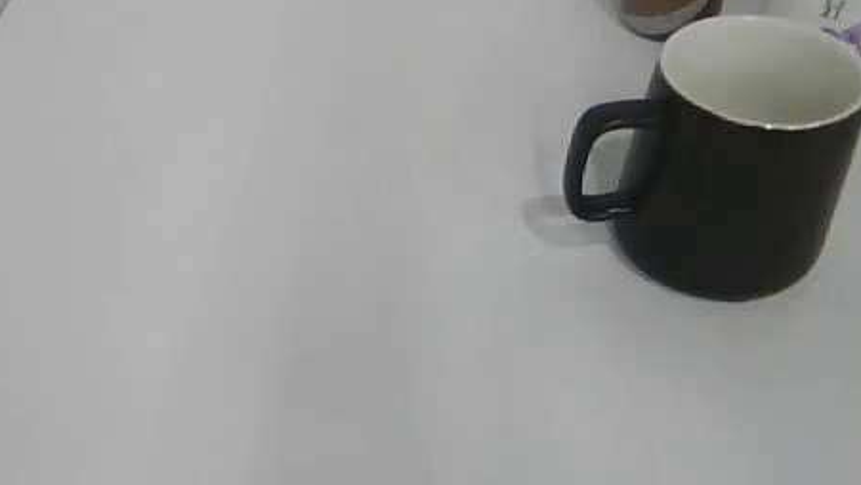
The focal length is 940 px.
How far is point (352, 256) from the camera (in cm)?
42.2
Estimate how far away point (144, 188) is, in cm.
45.5
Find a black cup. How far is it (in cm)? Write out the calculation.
Pixel: (741, 151)
Edges: (665, 286), (757, 16)
Span in the image = √((757 − 665)² + (286 − 16)²) = 285 px
Actual span ≈ 11.6 cm
Depth = focal length × actual span / span in the image = 940 × 11.6 / 285 = 38.3 cm
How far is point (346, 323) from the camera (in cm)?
39.3
